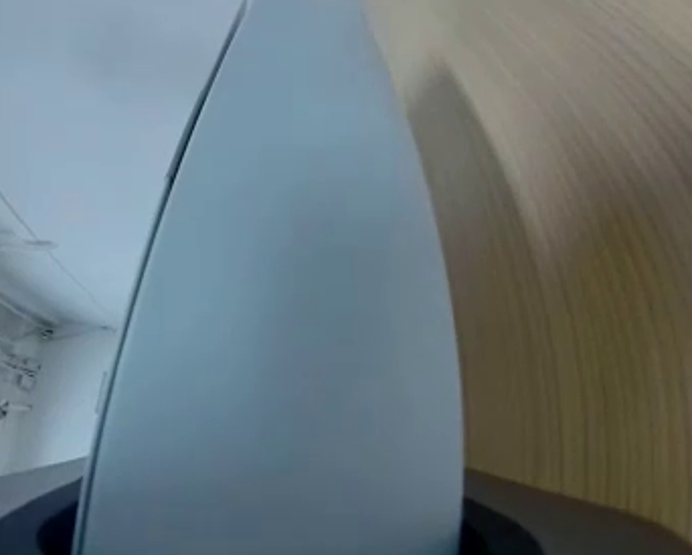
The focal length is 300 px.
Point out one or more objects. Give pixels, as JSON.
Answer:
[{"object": "table", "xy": [626, 264]}, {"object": "folder", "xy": [292, 341]}]

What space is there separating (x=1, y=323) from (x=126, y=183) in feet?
8.767

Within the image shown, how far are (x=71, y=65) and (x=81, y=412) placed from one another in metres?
3.273

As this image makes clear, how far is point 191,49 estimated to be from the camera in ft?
2.034

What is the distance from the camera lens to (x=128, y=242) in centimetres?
135.7

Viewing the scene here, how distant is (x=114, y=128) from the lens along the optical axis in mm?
780

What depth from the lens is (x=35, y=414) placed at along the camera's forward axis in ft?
6.612

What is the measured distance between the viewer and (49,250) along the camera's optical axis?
1346 mm

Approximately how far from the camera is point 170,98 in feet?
2.396

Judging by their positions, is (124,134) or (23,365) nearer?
(124,134)

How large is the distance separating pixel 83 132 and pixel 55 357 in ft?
10.596

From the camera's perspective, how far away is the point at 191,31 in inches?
22.72

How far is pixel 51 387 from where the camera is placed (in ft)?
7.277

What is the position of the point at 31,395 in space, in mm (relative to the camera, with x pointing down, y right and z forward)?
(1296, -3444, 2089)

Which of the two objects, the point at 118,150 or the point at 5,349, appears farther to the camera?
the point at 5,349

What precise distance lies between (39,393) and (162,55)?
12.393 feet

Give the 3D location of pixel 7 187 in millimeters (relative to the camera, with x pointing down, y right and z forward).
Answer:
(-502, -1553, 874)

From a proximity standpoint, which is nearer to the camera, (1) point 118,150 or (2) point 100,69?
(2) point 100,69
